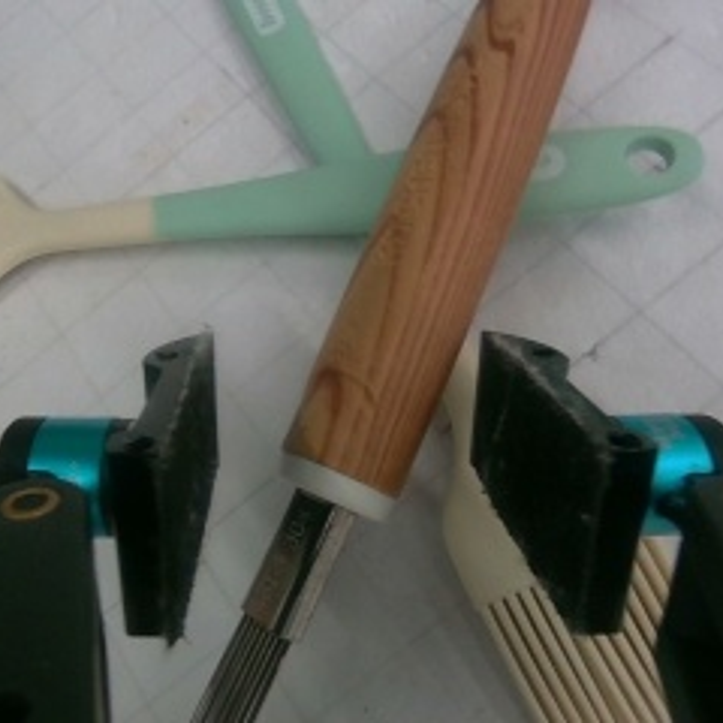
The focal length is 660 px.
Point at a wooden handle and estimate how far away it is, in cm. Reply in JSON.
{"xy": [405, 311], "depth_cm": 9.7}
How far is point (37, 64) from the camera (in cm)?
18.2
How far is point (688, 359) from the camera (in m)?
0.12
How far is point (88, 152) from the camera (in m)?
0.17
